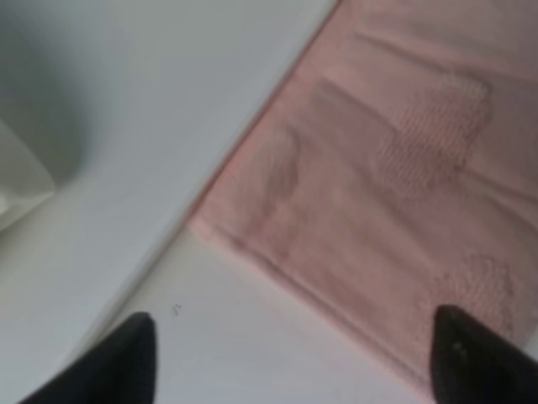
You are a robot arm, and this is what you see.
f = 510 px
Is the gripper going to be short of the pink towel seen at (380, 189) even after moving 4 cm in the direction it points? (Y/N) Y.
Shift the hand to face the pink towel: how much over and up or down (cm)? Just 4.0 cm to the right and 0.1 cm up.
